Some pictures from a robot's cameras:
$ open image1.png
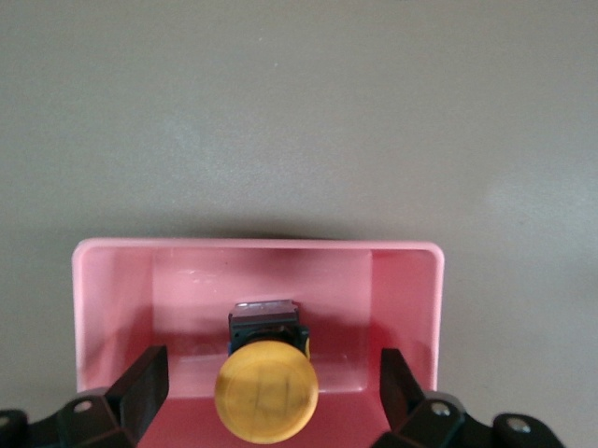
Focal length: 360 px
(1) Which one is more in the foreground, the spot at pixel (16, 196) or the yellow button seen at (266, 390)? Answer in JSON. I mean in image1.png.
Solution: {"value": "yellow button seen at (266, 390)"}
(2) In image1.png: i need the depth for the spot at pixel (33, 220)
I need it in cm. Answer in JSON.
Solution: {"value_cm": 19.4}
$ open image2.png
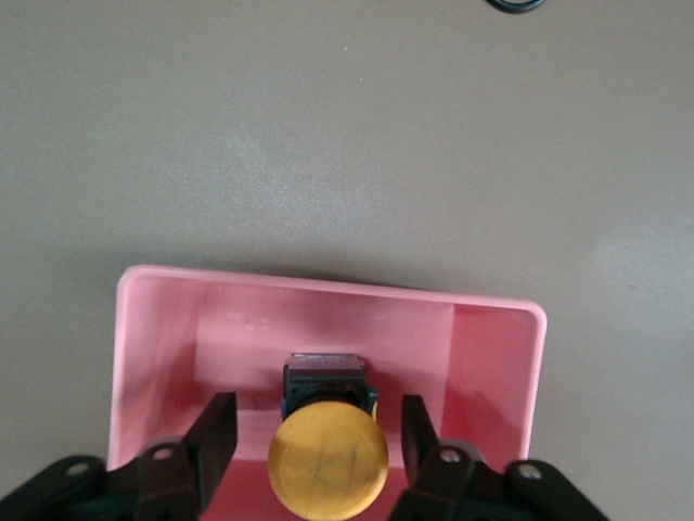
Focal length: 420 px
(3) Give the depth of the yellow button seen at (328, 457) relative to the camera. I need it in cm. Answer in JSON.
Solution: {"value_cm": 13.0}
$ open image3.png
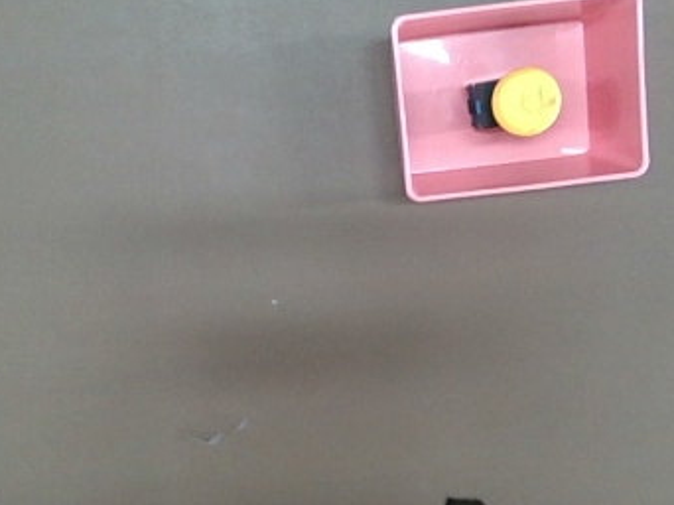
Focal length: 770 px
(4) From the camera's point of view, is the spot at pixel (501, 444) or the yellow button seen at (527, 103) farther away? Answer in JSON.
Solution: {"value": "spot at pixel (501, 444)"}
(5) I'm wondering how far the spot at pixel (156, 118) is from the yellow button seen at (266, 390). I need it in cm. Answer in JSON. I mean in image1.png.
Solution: {"value_cm": 15.3}
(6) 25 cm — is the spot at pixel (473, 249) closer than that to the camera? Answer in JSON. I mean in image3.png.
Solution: {"value": false}
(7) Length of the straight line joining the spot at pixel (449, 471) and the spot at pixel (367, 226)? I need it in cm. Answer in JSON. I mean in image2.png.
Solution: {"value_cm": 12.6}
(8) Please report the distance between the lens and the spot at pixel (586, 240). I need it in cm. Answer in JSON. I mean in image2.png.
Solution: {"value_cm": 22.0}
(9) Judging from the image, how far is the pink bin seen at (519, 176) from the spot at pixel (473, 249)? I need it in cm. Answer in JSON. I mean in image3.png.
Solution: {"value_cm": 7.0}
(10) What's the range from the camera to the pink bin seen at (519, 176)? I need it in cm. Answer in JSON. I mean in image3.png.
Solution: {"value_cm": 48.9}
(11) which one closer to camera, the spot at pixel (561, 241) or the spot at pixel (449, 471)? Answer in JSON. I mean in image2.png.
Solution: {"value": "spot at pixel (449, 471)"}
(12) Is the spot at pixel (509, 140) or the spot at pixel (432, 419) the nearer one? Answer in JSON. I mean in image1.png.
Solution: {"value": "spot at pixel (432, 419)"}
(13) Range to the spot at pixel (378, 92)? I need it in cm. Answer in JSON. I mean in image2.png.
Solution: {"value_cm": 20.5}
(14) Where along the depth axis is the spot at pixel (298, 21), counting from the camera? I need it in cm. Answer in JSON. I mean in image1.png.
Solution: {"value_cm": 20.4}
